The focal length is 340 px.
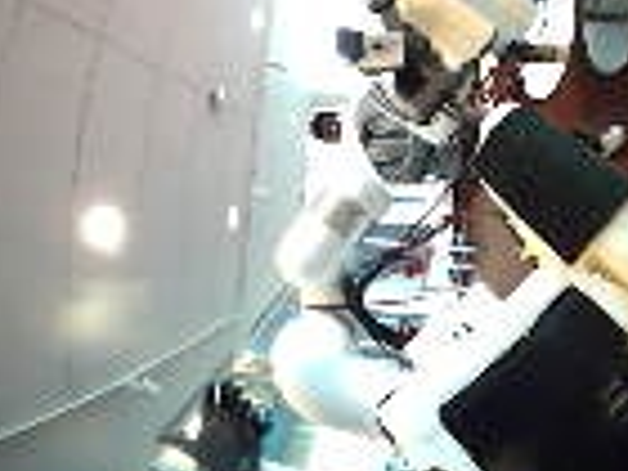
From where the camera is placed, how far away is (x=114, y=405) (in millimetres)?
2146

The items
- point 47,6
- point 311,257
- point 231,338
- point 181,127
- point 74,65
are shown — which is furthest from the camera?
point 231,338

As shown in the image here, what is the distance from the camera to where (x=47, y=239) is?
1.54m

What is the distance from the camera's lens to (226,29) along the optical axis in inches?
103.96

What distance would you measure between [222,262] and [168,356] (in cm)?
100.5

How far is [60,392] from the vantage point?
1.71m

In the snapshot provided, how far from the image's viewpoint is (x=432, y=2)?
19.2 centimetres

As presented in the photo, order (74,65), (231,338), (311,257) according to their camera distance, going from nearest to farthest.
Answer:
1. (311,257)
2. (74,65)
3. (231,338)

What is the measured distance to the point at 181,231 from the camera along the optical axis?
8.665 ft

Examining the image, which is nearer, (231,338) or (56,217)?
(56,217)

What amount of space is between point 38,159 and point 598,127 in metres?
2.97

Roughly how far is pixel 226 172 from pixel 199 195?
43.2 cm

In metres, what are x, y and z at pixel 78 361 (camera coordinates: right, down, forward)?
(-1.392, 0.860, 1.831)

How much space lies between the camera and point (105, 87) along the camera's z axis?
5.479 feet

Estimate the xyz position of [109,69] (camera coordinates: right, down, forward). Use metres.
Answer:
(-1.250, -0.917, 1.663)

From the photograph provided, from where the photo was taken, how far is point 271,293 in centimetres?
449.0

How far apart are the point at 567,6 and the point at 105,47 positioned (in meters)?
2.40

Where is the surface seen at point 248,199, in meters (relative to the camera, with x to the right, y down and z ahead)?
(-0.693, -0.361, 3.593)

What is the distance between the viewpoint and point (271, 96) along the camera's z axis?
373.9cm

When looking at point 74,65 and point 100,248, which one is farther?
point 100,248

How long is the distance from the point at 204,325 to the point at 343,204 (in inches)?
120.32

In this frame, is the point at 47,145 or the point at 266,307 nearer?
the point at 47,145

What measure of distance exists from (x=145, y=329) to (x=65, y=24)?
82.66 inches
